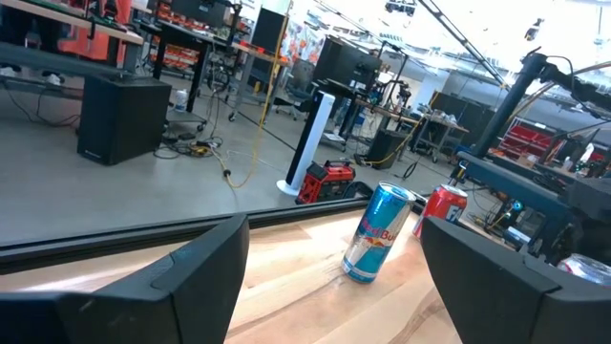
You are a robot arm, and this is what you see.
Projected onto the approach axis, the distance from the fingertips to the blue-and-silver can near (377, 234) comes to 9.6 inches.
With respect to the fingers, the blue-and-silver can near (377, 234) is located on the right.
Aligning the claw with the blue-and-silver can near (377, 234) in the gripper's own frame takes 3.0 inches right and 5.8 inches down.
